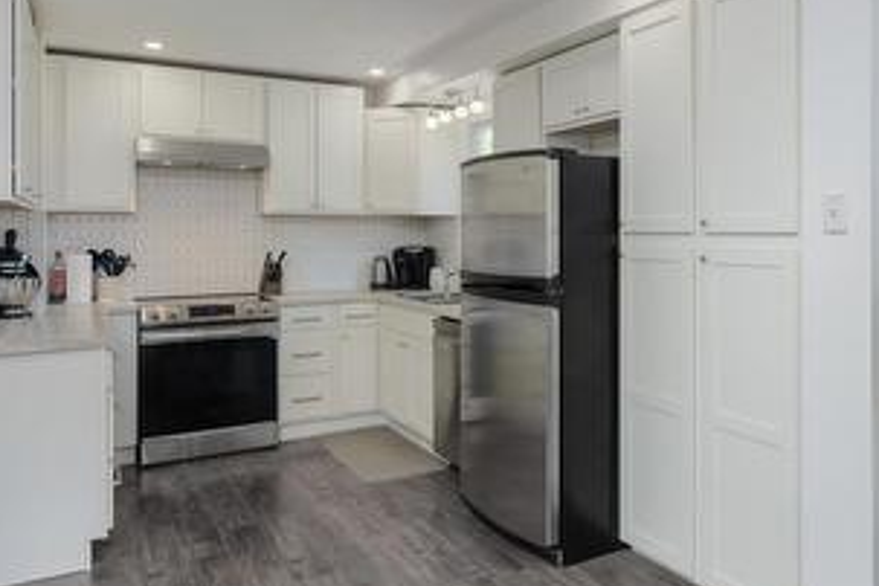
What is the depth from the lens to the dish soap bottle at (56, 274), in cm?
452.0
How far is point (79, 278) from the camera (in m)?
4.53
